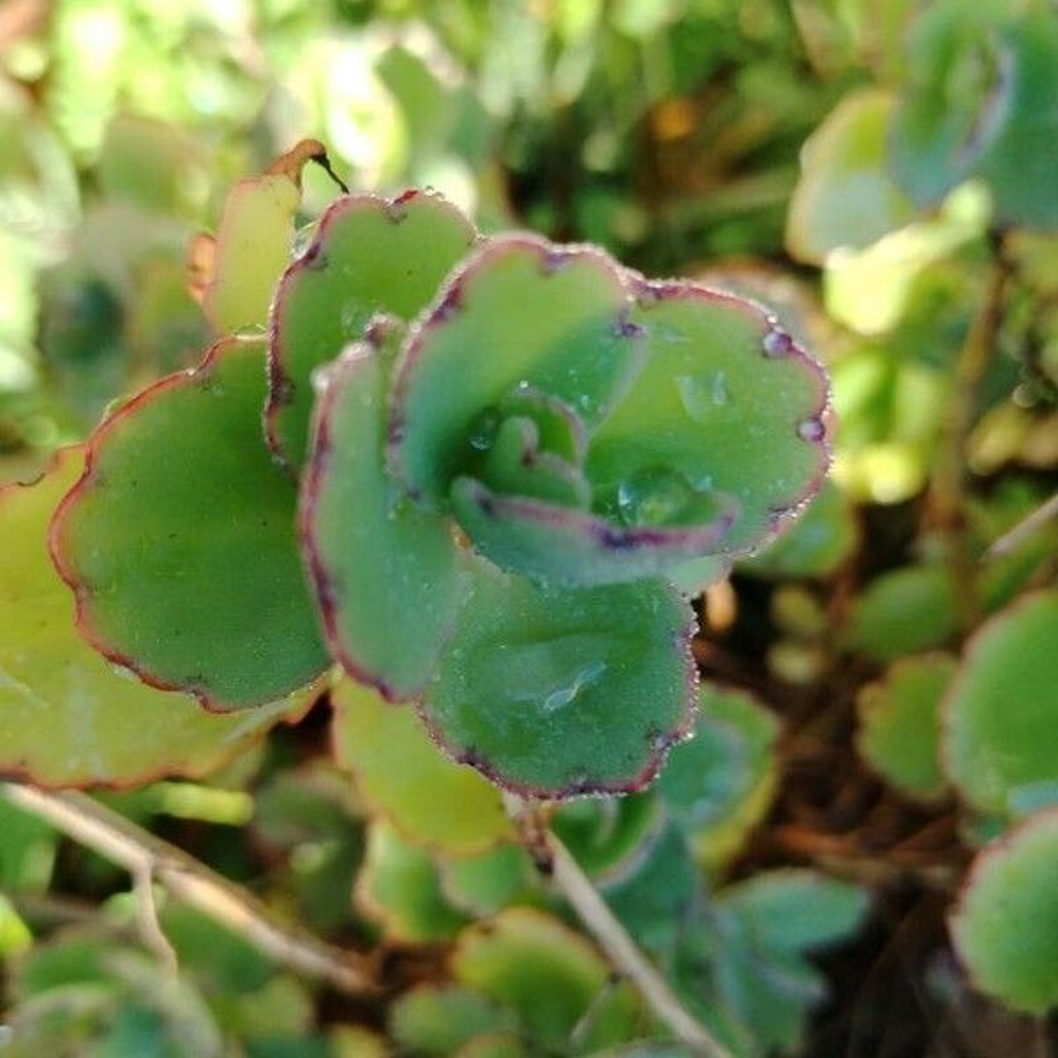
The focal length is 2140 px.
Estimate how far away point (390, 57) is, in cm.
26.9
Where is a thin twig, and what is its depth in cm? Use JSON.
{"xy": [612, 933], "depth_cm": 21.1}
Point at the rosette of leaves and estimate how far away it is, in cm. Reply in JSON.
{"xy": [455, 494], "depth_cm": 15.2}
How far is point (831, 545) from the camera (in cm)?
28.0
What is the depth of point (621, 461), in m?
0.165
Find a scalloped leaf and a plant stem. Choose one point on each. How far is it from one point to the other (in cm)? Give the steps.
Scalloped leaf: pixel (193, 540), depth ≈ 16.5 cm
Plant stem: pixel (960, 429), depth ≈ 28.0 cm
Difference across the image ≈ 8.4 cm
Depth difference = 28.0 - 16.5 = 11.5 cm
Distance = √(difference across the image² + depth difference²) = √(8.4² + 11.5²) = 14.2 cm
